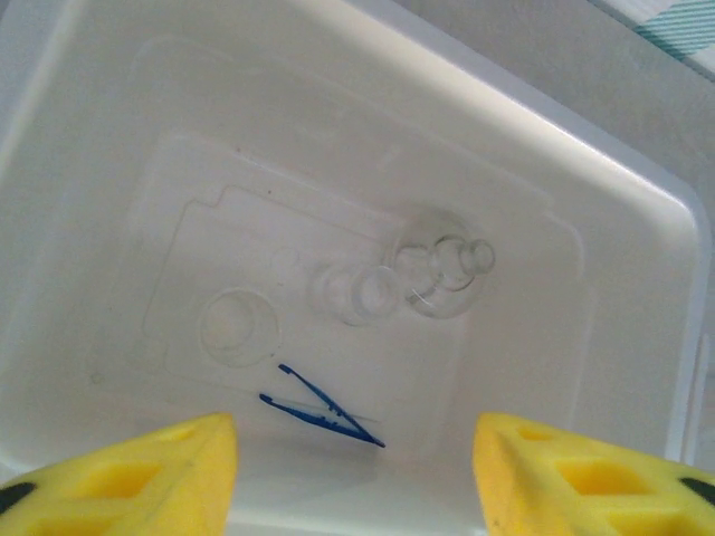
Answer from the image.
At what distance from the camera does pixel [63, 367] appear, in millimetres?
271 millimetres
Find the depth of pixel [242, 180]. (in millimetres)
313 millimetres
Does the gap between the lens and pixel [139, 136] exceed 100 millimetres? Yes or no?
yes
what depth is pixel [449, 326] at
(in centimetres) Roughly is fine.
37 centimetres
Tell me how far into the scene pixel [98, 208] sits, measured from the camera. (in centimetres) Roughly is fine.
28 centimetres
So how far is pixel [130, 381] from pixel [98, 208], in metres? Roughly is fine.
0.11 metres
